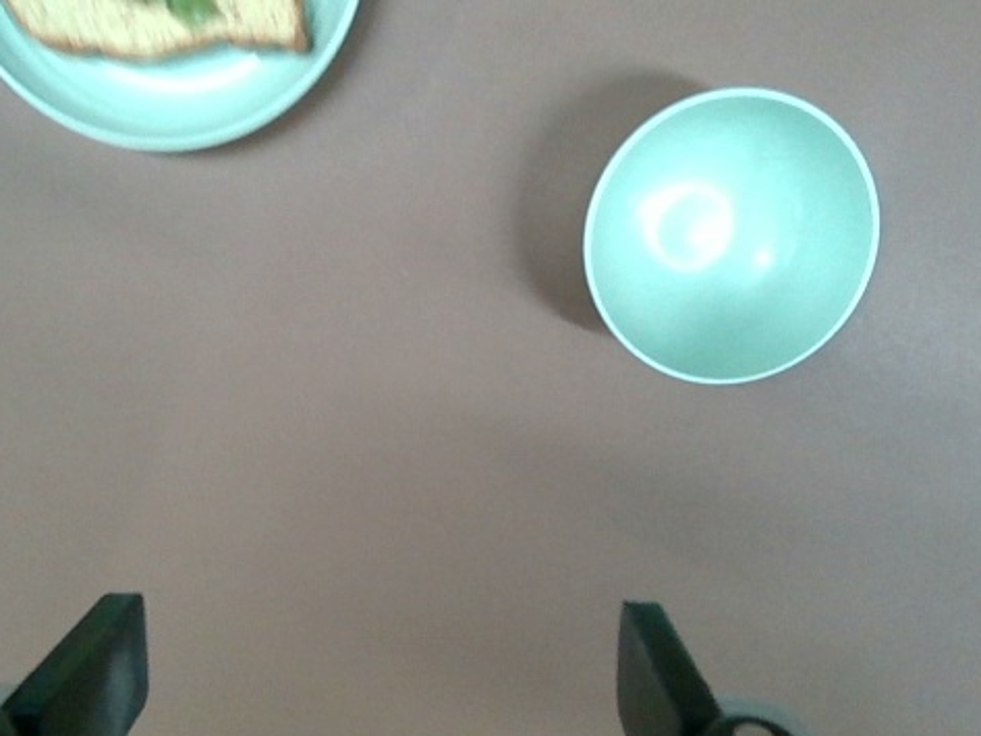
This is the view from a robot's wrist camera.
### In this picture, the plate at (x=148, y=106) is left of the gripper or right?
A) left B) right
A

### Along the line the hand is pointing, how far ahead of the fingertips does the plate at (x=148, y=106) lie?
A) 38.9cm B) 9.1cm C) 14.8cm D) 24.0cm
D

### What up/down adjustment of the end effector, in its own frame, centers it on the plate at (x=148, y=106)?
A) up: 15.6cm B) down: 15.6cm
A

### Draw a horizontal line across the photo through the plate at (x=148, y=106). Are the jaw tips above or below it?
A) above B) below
B

